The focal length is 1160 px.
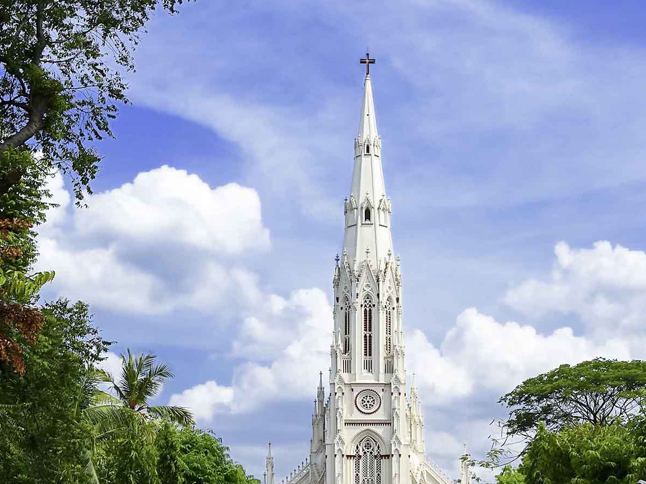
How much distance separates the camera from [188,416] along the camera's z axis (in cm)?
5315

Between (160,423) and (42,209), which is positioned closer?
(42,209)

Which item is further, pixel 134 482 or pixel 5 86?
pixel 134 482

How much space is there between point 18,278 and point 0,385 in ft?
41.6

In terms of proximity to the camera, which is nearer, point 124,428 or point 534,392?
point 124,428

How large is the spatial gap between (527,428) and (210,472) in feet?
105

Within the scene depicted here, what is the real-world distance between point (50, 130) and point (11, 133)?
0.97m

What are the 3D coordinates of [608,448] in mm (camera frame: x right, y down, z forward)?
(7708, 5579, 30729)

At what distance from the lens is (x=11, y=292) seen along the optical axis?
1400cm

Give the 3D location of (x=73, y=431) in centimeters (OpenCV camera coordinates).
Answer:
(-606, 460, 2811)

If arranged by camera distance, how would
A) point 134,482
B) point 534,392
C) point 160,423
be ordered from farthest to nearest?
point 534,392 → point 160,423 → point 134,482

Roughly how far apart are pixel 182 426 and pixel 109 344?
19394 mm

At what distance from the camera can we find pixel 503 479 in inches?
2056

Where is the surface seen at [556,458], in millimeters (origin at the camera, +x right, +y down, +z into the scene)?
(7256, 6746, 35425)

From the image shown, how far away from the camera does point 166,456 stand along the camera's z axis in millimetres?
31570

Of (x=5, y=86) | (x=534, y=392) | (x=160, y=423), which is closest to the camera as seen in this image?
(x=5, y=86)

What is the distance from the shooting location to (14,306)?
44.6 ft

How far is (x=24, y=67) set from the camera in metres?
22.3

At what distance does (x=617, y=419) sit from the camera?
55.4 meters

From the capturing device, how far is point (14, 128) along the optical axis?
76.3 feet

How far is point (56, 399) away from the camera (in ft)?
88.9

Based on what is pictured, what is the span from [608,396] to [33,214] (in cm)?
4379

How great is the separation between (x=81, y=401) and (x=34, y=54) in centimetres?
1097
